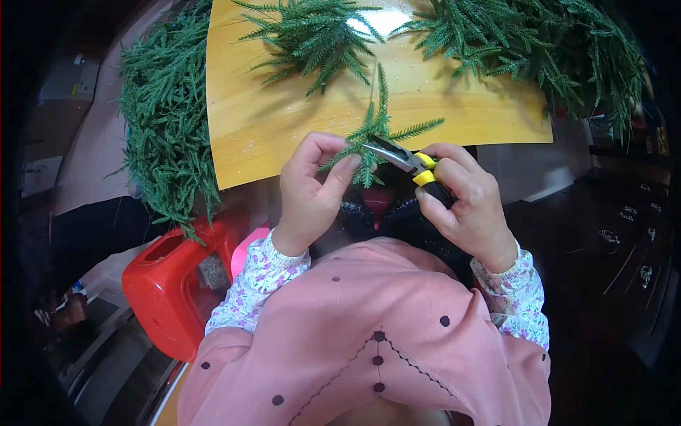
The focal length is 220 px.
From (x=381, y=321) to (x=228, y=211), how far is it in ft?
2.424

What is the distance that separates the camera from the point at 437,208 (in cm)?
20.2

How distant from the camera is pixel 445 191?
202 millimetres

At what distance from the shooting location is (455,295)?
0.206m

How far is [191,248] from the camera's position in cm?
46.2

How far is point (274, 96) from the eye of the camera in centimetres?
24.4

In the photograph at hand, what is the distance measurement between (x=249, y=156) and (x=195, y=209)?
79.4cm

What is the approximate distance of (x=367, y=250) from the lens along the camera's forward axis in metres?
0.313

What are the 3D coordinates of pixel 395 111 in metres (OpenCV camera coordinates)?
(0.057, -0.139, 0.260)

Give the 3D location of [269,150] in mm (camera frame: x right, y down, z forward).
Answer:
(-109, -87, 266)

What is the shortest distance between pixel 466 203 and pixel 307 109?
216 millimetres

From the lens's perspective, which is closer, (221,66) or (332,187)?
(332,187)

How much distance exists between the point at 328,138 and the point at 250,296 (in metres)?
0.207

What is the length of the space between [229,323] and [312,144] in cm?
24.9

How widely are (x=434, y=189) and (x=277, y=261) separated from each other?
181 millimetres

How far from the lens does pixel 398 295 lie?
0.664ft

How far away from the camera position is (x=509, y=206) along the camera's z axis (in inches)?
29.84

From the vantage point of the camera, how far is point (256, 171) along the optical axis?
27.4 centimetres

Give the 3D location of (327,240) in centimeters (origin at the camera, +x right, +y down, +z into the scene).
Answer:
(-4.1, 3.9, 36.6)
